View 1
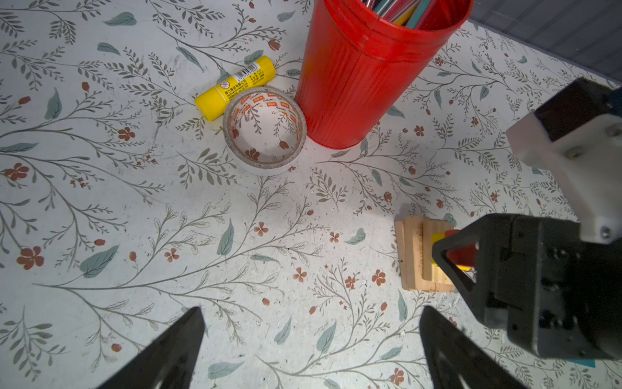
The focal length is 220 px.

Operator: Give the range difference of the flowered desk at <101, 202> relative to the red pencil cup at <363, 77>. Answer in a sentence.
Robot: Relative to the red pencil cup at <363, 77>, the flowered desk at <101, 202> is further back by 0.04 m.
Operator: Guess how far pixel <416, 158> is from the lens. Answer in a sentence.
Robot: From the lens, pixel <416, 158> is about 0.30 m away.
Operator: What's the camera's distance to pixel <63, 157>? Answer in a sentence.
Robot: As far as I can tell, pixel <63, 157> is 0.21 m from the camera.
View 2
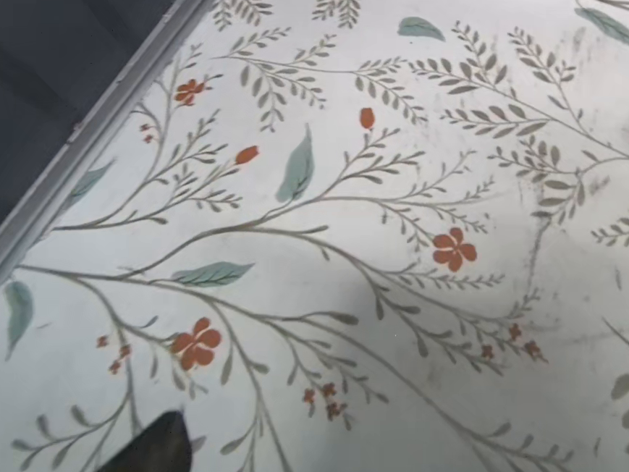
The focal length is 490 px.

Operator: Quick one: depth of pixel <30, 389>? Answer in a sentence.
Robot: In this image, the depth of pixel <30, 389> is roughly 0.20 m.
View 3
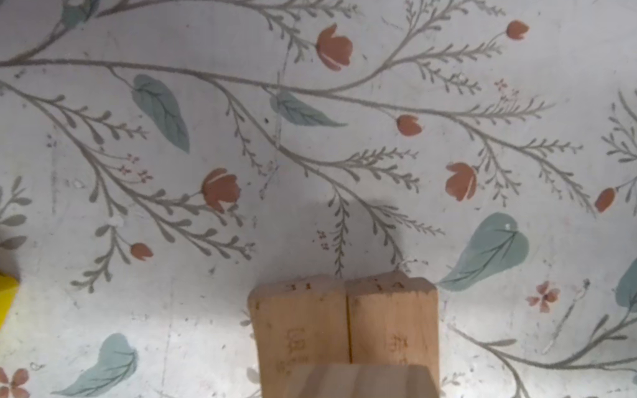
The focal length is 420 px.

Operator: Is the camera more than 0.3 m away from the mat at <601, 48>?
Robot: No.
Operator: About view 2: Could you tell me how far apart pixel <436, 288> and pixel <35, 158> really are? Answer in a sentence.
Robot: The straight-line distance between pixel <436, 288> and pixel <35, 158> is 0.25 m.
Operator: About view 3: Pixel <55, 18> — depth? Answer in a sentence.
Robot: The distance between the lens and pixel <55, 18> is 0.13 m.
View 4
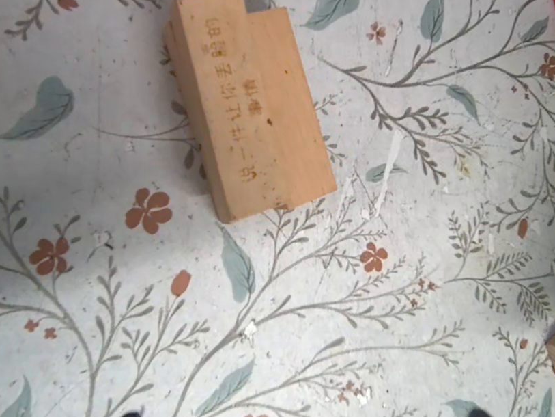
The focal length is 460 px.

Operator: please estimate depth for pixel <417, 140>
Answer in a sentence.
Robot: From the viewpoint of this photo, pixel <417, 140> is 0.23 m away.
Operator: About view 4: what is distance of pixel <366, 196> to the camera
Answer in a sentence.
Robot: Along the camera's viewing axis, pixel <366, 196> is 0.22 m out.
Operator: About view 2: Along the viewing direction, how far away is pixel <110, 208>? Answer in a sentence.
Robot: Pixel <110, 208> has a depth from the camera of 0.22 m.
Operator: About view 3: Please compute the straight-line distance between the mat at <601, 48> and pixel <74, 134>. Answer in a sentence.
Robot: The estimated distance from pixel <74, 134> to the mat at <601, 48> is 0.17 m.
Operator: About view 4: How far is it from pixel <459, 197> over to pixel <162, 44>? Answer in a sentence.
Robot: Going straight from pixel <459, 197> to pixel <162, 44> covers 0.16 m.
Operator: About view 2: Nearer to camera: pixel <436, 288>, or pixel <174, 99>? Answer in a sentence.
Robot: Comparing pixel <436, 288> with pixel <174, 99>, the nearer to the camera is pixel <436, 288>.
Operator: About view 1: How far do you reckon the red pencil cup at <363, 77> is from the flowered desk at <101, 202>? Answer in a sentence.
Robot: The flowered desk at <101, 202> lies at a distance from the red pencil cup at <363, 77> of about 0.26 m.
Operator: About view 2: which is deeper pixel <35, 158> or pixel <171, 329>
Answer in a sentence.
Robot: Out of pixel <35, 158> and pixel <171, 329>, the one further from the camera is pixel <35, 158>.
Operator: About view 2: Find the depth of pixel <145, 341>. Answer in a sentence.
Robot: Pixel <145, 341> sits 0.19 m from the camera.
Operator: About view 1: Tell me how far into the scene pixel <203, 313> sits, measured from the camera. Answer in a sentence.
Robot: The camera is separated from pixel <203, 313> by 0.21 m.
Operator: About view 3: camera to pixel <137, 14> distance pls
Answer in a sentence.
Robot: The z-distance from the camera to pixel <137, 14> is 0.13 m.
